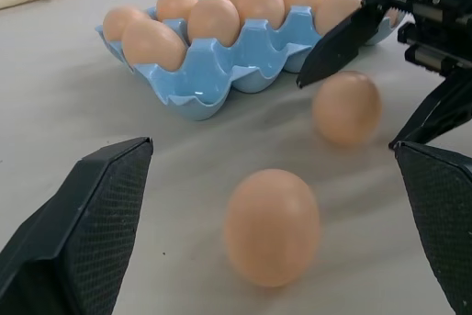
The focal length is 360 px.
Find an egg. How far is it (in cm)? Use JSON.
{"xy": [271, 229], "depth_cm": 13.6}
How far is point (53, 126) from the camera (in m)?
0.23
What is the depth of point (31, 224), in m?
0.06
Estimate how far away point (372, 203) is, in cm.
16.7
